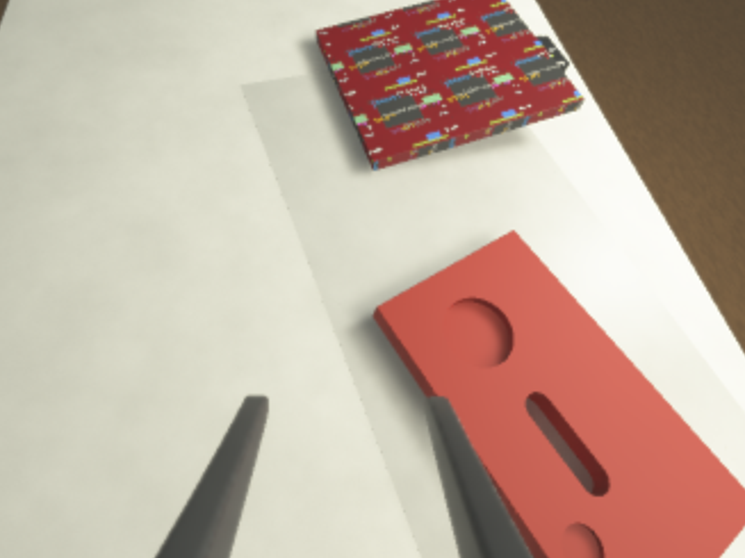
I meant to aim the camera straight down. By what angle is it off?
28 deg
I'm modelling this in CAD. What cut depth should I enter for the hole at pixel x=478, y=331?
0.007m
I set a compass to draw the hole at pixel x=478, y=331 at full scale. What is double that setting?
0.045m
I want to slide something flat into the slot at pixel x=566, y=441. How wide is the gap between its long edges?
0.017m
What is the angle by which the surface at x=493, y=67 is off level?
11 deg
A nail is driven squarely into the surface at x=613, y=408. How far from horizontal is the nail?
90 deg
